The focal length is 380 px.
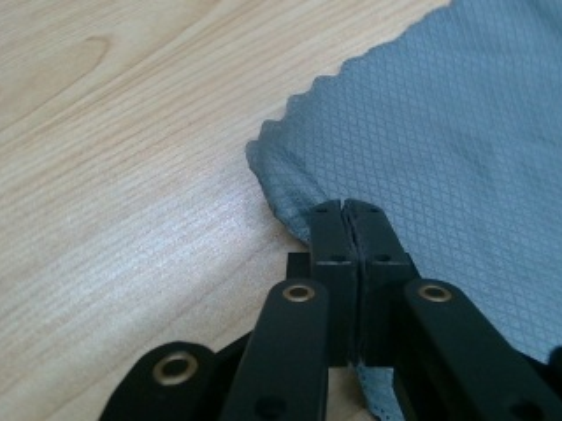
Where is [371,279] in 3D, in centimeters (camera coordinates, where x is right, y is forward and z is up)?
(1.8, 7.3, -1.3)

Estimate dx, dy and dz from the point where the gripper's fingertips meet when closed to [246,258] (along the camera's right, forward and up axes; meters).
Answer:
(-0.027, 0.001, -0.007)

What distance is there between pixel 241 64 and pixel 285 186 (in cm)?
6.1

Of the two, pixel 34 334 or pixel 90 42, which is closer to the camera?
pixel 34 334

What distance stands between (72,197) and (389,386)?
10.6 cm

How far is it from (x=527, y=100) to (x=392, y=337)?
9.3 centimetres

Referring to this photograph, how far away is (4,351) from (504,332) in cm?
13.1

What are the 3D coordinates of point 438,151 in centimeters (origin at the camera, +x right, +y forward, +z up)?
(4.5, 10.6, 1.7)

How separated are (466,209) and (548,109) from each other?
0.163ft

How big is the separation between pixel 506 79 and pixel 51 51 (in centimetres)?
15.8

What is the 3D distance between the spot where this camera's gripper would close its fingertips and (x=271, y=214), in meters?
0.021

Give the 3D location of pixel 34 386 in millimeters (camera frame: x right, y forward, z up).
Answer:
(-65, 105, -47)

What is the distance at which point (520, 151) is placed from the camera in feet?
0.351

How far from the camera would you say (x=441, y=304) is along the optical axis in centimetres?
6.4

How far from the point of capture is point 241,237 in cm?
11.6

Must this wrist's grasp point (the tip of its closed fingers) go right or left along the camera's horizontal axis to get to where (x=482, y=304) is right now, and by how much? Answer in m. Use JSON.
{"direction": "right", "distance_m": 0.033}

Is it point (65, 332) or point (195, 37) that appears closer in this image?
point (65, 332)

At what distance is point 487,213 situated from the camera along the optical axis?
9.8cm

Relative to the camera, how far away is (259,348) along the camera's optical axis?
0.058 meters

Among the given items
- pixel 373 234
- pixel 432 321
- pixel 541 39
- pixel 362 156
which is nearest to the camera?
pixel 432 321

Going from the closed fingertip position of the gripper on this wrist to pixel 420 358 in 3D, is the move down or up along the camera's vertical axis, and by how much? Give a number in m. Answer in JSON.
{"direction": "down", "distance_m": 0.016}

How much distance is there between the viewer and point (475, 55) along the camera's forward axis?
4.88 inches

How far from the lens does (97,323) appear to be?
10.9 cm

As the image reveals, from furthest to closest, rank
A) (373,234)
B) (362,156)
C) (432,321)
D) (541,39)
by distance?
(541,39), (362,156), (373,234), (432,321)

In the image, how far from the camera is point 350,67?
0.120 m

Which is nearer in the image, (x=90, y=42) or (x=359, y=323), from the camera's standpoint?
(x=359, y=323)

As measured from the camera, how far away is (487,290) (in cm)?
9.2
